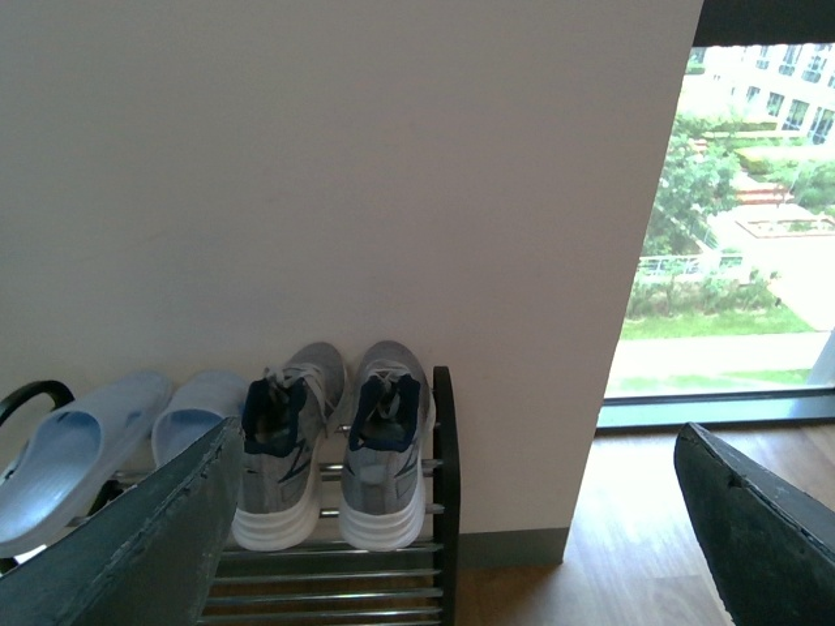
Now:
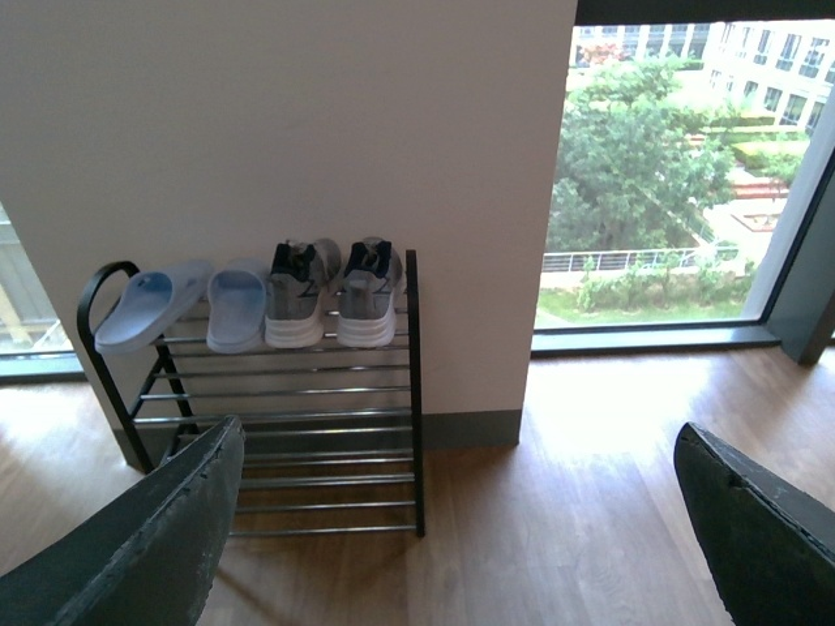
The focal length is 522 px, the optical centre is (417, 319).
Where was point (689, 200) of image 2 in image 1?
[693, 207]
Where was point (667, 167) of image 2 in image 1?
[671, 173]
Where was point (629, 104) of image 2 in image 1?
hidden
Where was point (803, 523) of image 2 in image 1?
on the gripper
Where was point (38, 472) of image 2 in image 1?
hidden
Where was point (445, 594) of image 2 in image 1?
hidden
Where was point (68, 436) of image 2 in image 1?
hidden
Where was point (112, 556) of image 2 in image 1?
on the gripper
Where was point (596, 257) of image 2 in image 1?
hidden
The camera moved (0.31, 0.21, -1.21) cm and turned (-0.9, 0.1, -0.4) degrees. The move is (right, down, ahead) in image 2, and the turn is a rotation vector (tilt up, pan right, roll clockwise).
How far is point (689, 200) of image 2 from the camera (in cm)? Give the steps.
Same point in image 1: (693, 207)
Lens distortion: small
With the camera's turn undone = (693, 207) rotated by (0.9, -0.1, 0.4) degrees = (694, 200)
Disparity in x = 694 - 689 = 5 px, too small to triangulate
Depth by eye ≈ 123.2 cm
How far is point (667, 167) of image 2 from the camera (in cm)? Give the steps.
Same point in image 1: (671, 173)
Lens distortion: small
With the camera's turn undone = (671, 173) rotated by (0.9, -0.1, 0.4) degrees = (672, 166)
Disparity in x = 672 - 667 = 5 px, too small to triangulate
Depth by eye ≈ 117.8 cm
